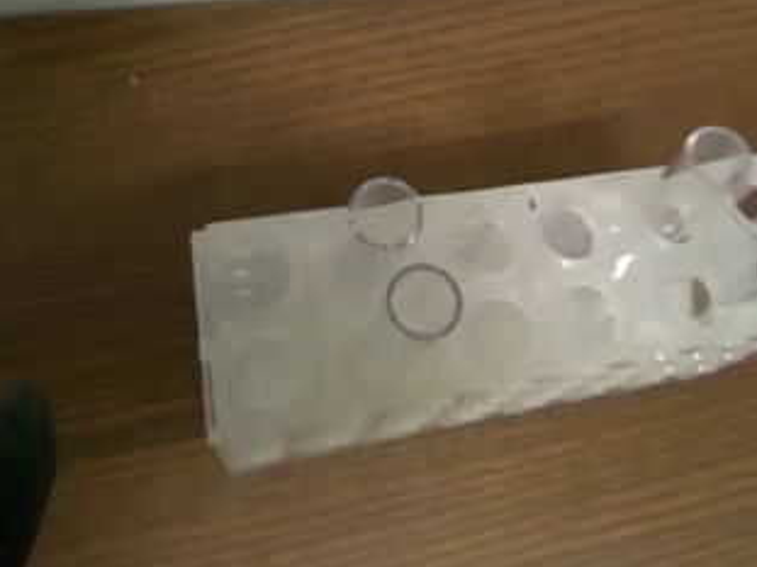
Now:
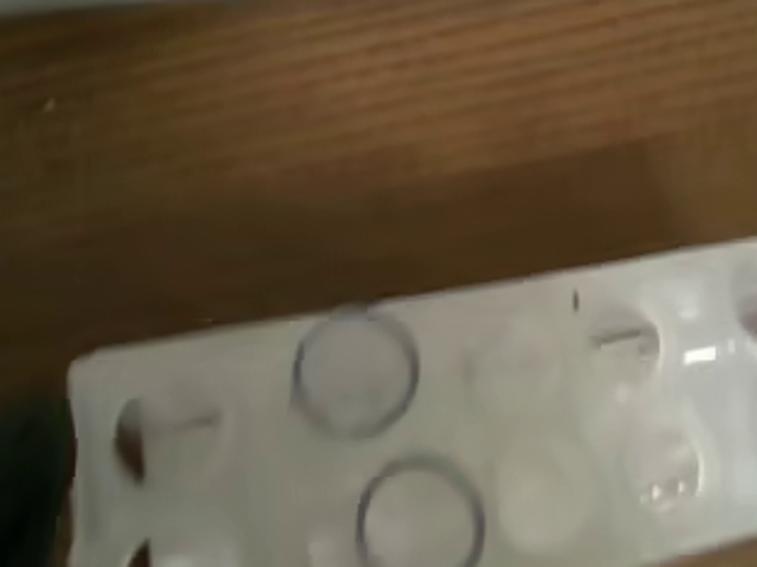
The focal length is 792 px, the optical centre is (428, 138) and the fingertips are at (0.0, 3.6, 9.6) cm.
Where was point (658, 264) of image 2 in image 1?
[589, 181]
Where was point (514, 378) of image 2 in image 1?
[487, 250]
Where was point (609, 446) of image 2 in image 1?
[553, 298]
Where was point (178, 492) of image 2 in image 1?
[265, 311]
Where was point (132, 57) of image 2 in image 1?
[200, 44]
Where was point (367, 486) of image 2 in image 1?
[393, 277]
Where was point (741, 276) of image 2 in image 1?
[648, 191]
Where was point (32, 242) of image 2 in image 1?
[128, 182]
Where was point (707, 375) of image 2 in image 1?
[624, 256]
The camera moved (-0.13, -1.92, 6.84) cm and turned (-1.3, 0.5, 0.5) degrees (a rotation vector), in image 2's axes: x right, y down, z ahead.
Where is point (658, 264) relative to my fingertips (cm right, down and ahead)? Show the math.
Match in image 1: (589, 181)
Lens distortion: small
With the camera's turn undone = (589, 181) rotated by (1.3, -0.5, -0.5) degrees = (582, 162)
Disparity in y = 162 - 264 = -102 px
Pixels from centre = 162 - 138 = 24 px
Depth = (focal length · move down - pixels from centre · move ahead) / disparity = (792 · (-1.92) - 24 · 6.84) / (-102) = (-1520.64 - 164.16) / (-102) = -1684.8 / (-102) = 16.5 cm
Right of the camera = (x - centre x) · depth / focal length = (658 - 428) · 16.5 / 792 = 4.8 cm
Down from the camera = (y - centre y) · depth / focal length = (264 - 138) · 16.5 / 792 = 2.6 cm
Offset = (right, down, depth) - fingertips = (4.8, 2.6, 16.5) - (0.0, 3.6, 9.6) = (4.8, -1.0, 6.9) cm
Would the fingertips close on that exact spot? no
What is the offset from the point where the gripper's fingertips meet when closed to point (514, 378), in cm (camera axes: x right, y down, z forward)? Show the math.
Match in image 1: (487, 250)
Lens distortion: small
With the camera's turn undone = (487, 250) rotated by (1.3, -0.5, -0.5) degrees = (481, 231)
Disparity in y = 231 - 378 = -147 px
Pixels from centre = 231 - 138 = 93 px
Depth = (focal length · move down - pixels from centre · move ahead) / disparity = (792 · (-1.92) - 93 · 6.84) / (-147) = (-1520.64 - 636.12) / (-147) = -2156.76 / (-147) = 14.7 cm
Right of the camera = (x - centre x) · depth / focal length = (514 - 428) · 14.7 / 792 = 1.6 cm
Down from the camera = (y - centre y) · depth / focal length = (378 - 138) · 14.7 / 792 = 4.5 cm
Offset = (right, down, depth) - fingertips = (1.6, 4.5, 14.7) - (0.0, 3.6, 9.6) = (1.6, 0.9, 5.1) cm
Would the fingertips close on that exact spot? no
